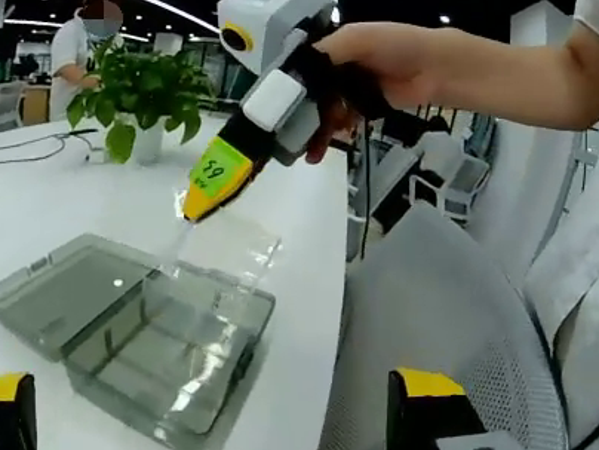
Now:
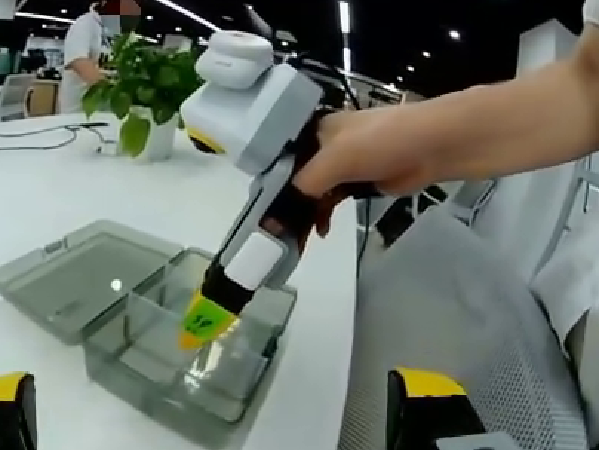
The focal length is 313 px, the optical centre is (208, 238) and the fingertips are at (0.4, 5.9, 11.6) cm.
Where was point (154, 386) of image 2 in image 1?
[131, 400]
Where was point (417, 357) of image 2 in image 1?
[406, 358]
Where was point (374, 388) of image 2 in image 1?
[359, 392]
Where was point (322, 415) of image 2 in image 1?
[302, 421]
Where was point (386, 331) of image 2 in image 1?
[375, 330]
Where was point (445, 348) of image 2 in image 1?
[434, 348]
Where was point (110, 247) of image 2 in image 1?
[93, 261]
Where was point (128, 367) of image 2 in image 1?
[105, 383]
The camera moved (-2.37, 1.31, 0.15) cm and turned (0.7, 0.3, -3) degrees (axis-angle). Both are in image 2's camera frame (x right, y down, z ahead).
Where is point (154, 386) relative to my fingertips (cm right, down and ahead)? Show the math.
Same point in image 1: (131, 400)
Lens distortion: too large to triangulate
Depth by eye ≈ 16.5 cm
Right of the camera ≈ -3.1 cm
Down from the camera ≈ 8.6 cm
From the fingertips = (right, down, depth) - fingertips = (-3.1, 8.6, 16.5) - (0.4, 5.9, 11.6) = (-3.5, 2.7, 4.9) cm
Between the fingers? no
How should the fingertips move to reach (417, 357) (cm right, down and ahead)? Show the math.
Same point in image 1: (406, 358)
Lens distortion: too large to triangulate
Depth by eye ≈ 22.0 cm
Right of the camera ≈ 18.8 cm
Down from the camera ≈ 10.6 cm
From the fingertips = (right, down, depth) - fingertips = (18.8, 10.6, 22.0) - (0.4, 5.9, 11.6) = (18.4, 4.7, 10.4) cm
Between the fingers? no
